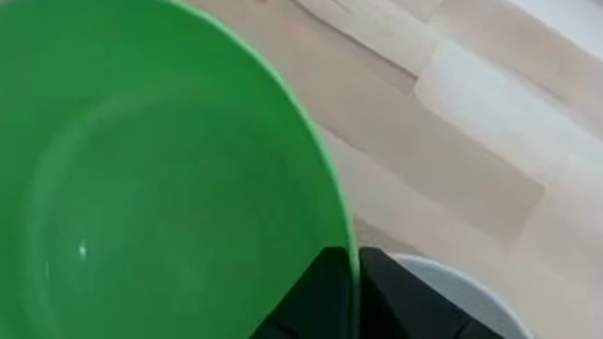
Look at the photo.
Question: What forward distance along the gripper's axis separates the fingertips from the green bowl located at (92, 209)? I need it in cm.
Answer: Approximately 4.6 centimeters.

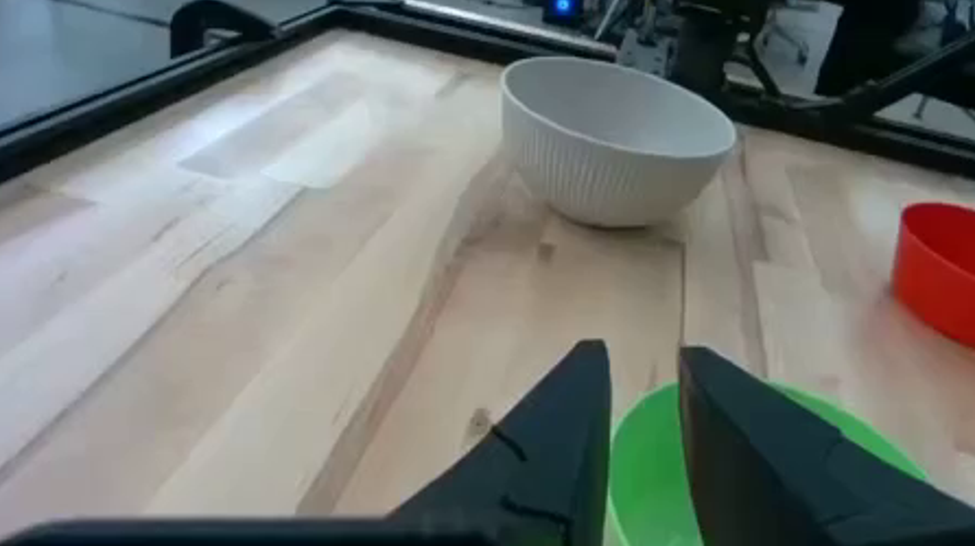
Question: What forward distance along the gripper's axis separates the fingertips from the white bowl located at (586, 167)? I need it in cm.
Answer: Approximately 28.4 centimeters.

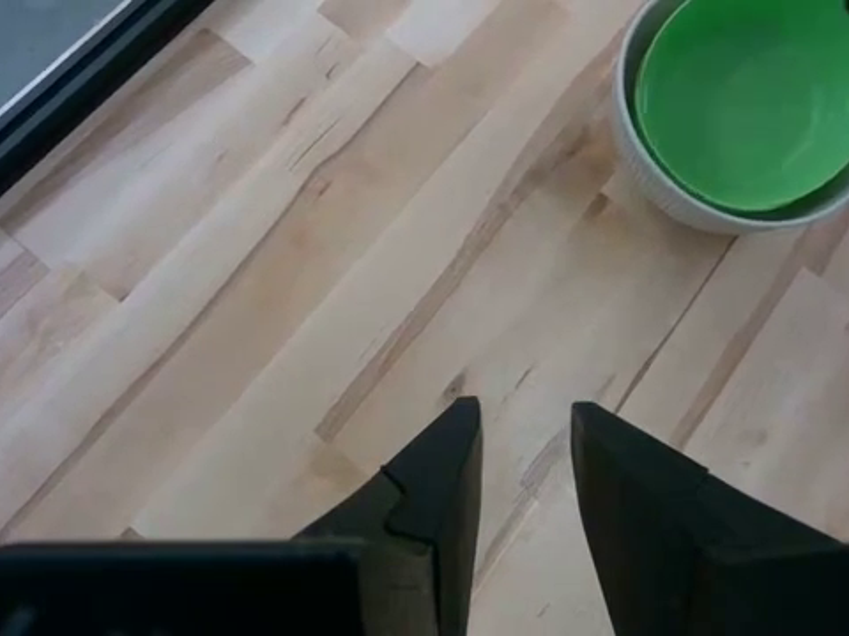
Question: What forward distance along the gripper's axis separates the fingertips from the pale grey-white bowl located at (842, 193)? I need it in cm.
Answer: Approximately 20.8 centimeters.

